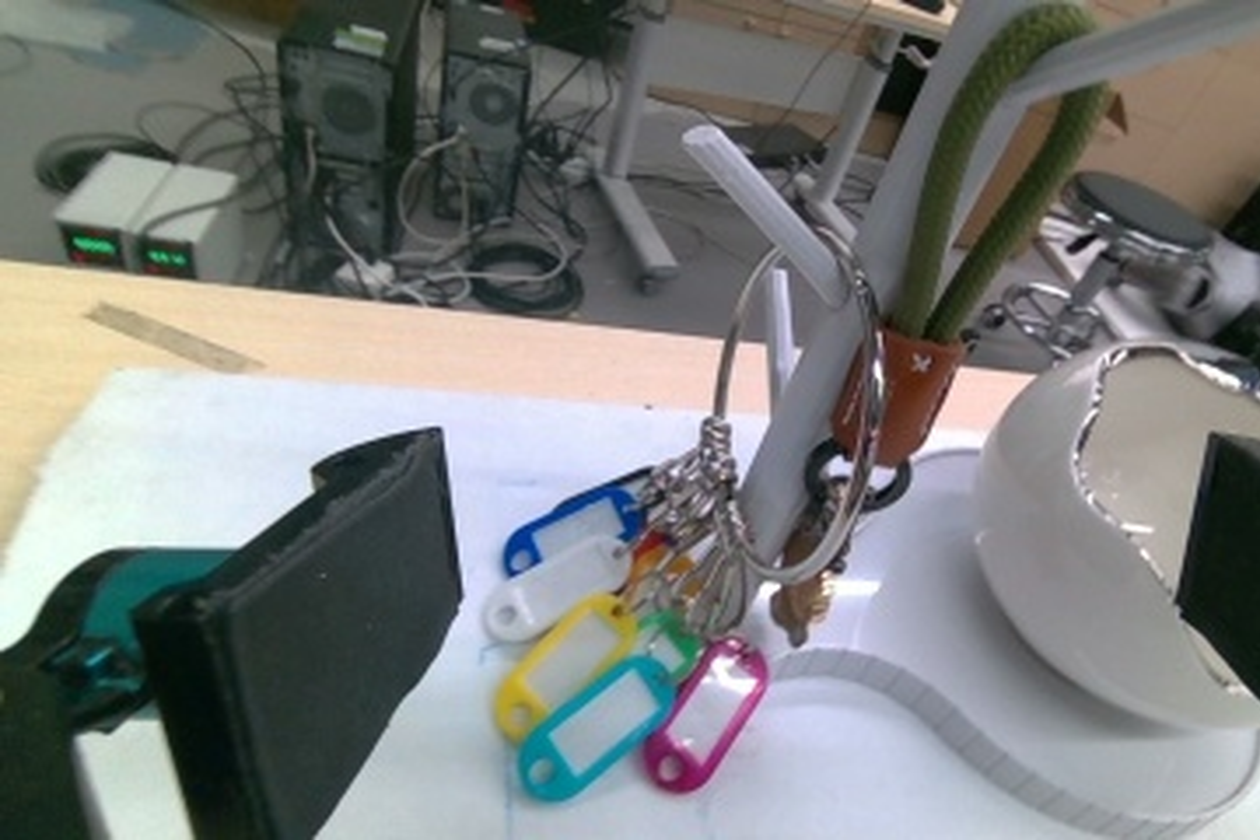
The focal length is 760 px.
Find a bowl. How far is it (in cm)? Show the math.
Position in the image: (1069, 516)
Endpoints: (1104, 699), (1167, 348)
Apparent size = √((1167 - 1104)² + (699 - 348)²) = 357 px
Real size ≈ 11.8 cm
Distance = focal length × real size / apparent size = 760 × 11.8 / 357 = 25.1 cm
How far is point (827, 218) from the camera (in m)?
1.971
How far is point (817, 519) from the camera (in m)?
0.208
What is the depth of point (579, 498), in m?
0.264
